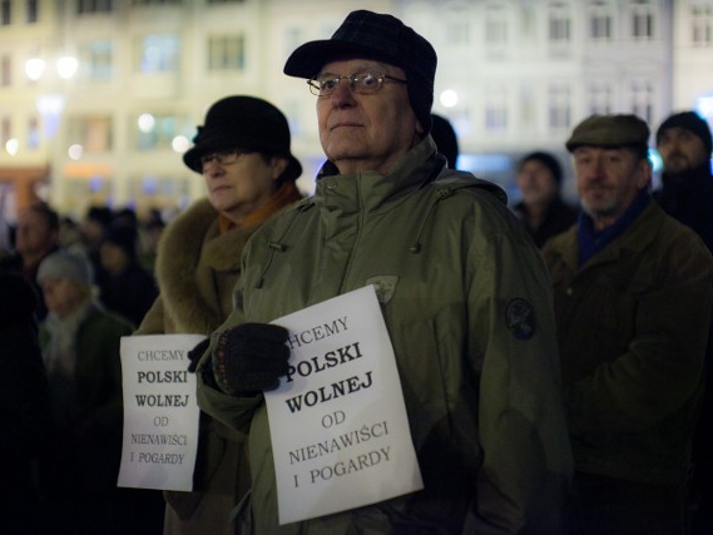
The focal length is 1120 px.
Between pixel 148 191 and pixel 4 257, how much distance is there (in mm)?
37333

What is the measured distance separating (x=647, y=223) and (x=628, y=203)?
19 cm

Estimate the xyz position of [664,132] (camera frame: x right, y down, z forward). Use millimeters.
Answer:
(1596, -701, 5803)

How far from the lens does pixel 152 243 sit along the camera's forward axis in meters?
13.1

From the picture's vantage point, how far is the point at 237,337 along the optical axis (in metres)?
2.42

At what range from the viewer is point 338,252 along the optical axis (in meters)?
2.52

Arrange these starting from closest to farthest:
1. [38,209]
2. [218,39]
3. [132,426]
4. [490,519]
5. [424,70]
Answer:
[490,519] → [424,70] → [132,426] → [38,209] → [218,39]

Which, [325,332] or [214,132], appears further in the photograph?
[214,132]

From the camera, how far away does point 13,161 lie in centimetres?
4969

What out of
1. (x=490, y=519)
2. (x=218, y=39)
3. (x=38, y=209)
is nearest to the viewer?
(x=490, y=519)

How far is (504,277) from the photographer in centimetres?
235

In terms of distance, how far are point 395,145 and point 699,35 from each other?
42418 mm

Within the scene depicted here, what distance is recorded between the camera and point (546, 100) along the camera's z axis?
4367cm

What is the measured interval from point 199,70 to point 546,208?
137 feet

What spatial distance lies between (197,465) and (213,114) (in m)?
1.25

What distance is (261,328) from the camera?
2451mm

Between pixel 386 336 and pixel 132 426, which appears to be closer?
pixel 386 336

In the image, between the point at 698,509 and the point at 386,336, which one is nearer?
the point at 386,336

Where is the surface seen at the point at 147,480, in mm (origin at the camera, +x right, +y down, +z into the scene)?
(-695, 707, 3718)

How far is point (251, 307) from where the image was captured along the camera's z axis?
8.85ft

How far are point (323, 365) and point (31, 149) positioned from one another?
1956 inches

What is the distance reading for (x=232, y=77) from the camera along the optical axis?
46804 mm

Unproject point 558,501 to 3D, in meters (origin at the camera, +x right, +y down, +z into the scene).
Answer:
(0.42, 0.48, 2.31)
